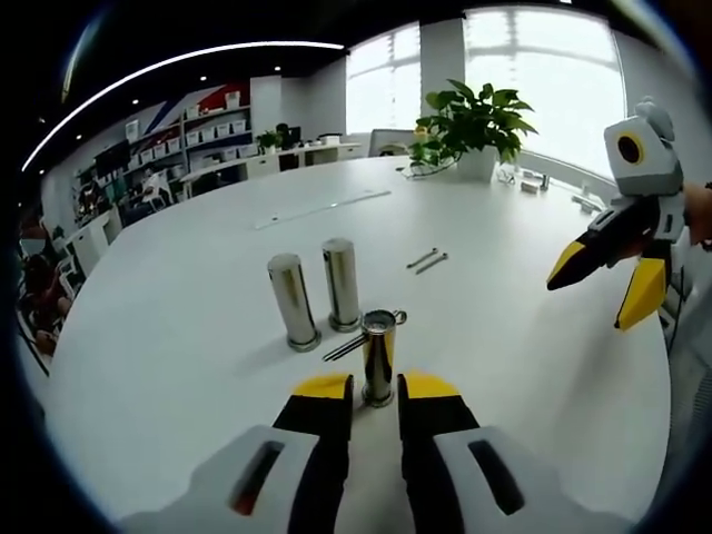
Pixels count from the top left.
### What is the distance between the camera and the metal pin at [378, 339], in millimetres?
Approx. 90 mm

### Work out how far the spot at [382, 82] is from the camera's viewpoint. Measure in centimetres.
Approx. 279.2 cm

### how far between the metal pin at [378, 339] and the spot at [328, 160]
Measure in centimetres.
Approx. 343.4 cm

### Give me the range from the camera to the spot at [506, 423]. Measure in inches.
Approx. 3.9 in

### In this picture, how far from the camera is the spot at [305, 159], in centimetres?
Approx. 351.1 cm

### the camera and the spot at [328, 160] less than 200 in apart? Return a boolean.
True

